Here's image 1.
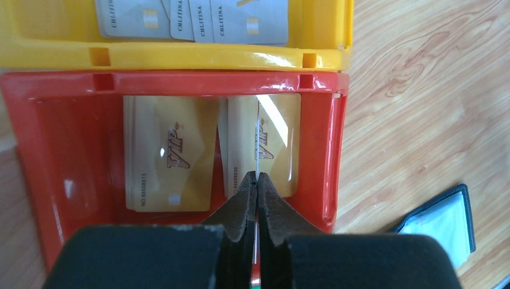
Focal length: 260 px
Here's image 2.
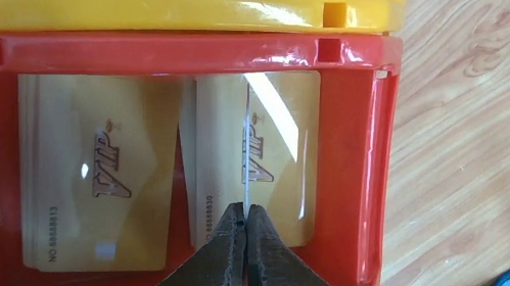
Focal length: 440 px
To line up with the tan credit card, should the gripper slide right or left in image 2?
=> left
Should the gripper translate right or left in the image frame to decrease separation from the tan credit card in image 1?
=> left
